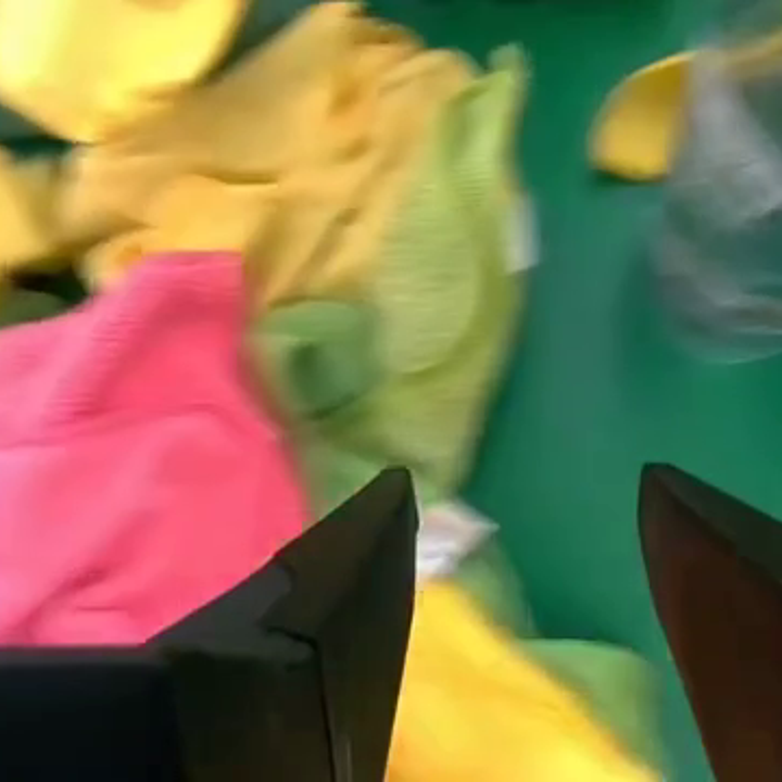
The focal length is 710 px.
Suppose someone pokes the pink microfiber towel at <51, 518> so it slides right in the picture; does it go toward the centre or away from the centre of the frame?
toward the centre
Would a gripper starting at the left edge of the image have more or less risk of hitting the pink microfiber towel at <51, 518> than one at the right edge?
more
